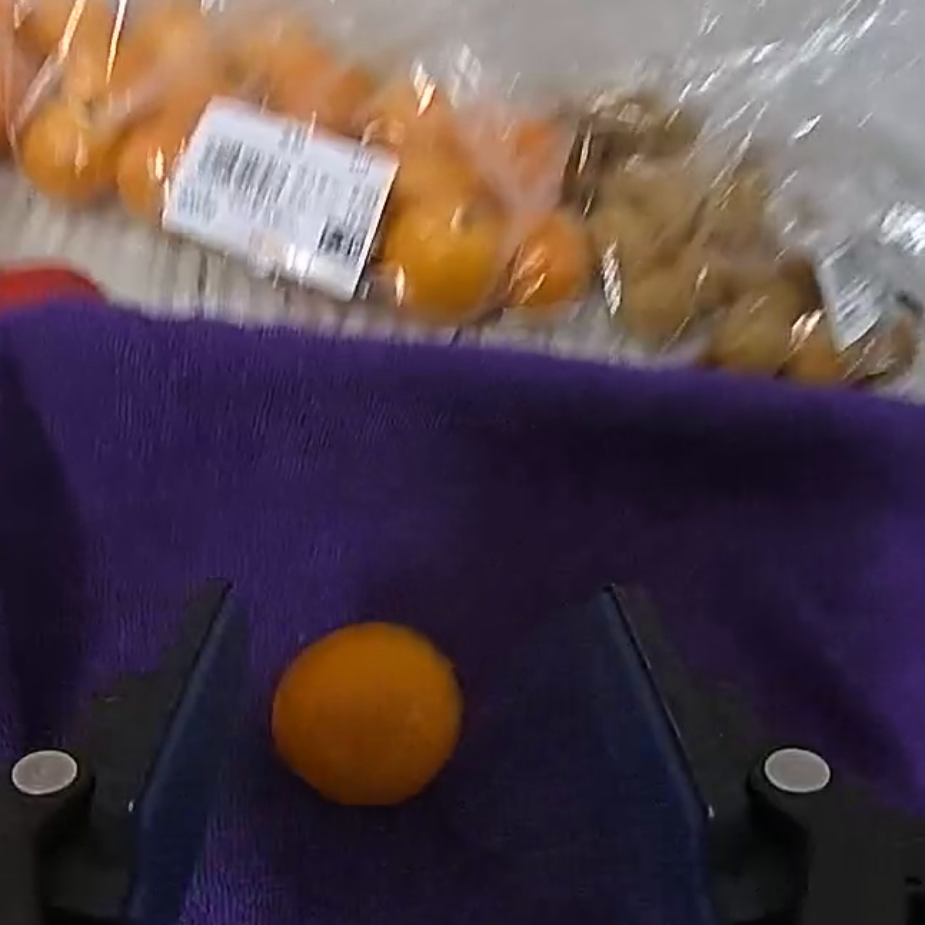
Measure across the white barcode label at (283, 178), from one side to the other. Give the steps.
True size ~ 4.3 cm
Edges: (253, 270), (302, 121)
Apparent size = sqrt((302 - 253)**2 + (270 - 121)**2) = 157 px
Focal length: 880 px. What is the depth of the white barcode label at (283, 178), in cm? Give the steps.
Distance from the camera = focal length * true size / apparent size = 880 * 4.3 / 157 = 24.1 cm
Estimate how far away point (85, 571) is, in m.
0.169
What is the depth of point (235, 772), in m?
0.157
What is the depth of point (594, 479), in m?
0.209
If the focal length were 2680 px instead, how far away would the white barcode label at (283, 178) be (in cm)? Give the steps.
Distance from the camera = focal length * true size / apparent size = 2680 * 4.3 / 157 = 73.4 cm
